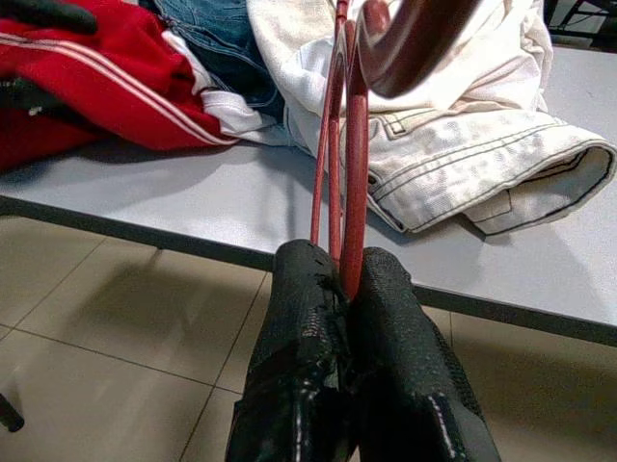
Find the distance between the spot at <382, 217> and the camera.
Estimated at 9.5 inches.

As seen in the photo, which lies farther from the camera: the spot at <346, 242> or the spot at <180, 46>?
The spot at <180, 46> is further.

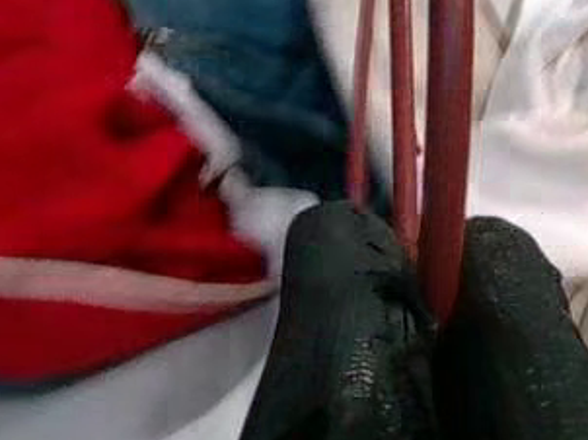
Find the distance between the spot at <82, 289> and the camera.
Estimated at 10.6 inches.

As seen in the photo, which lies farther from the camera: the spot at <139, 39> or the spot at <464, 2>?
The spot at <139, 39> is further.

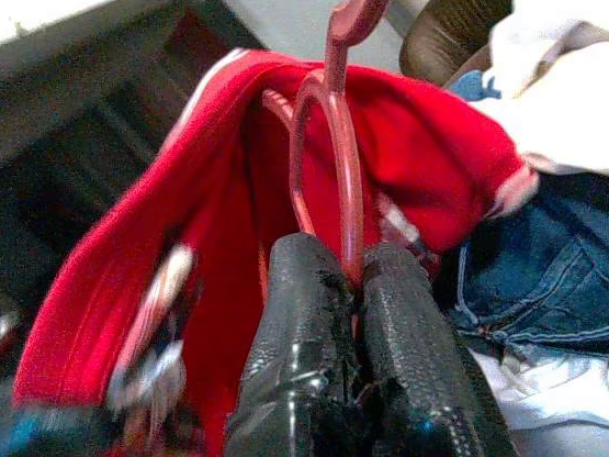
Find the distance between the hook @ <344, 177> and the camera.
Estimated at 3.6 inches.

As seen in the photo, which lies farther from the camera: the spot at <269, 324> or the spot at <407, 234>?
The spot at <407, 234> is further.

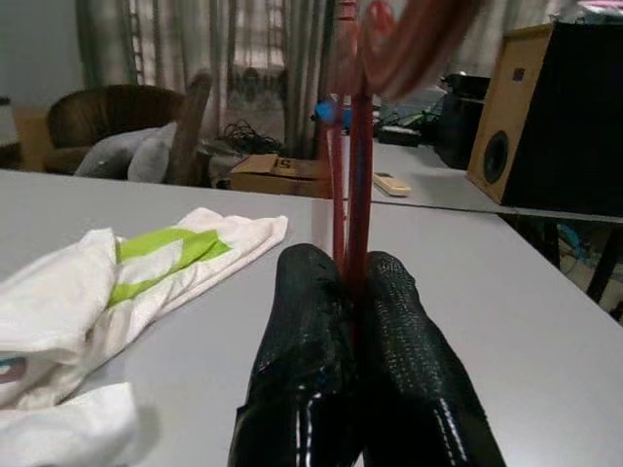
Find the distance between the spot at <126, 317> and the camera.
Estimated at 15.0 inches.

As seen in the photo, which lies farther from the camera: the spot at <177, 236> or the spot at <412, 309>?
The spot at <177, 236> is further.

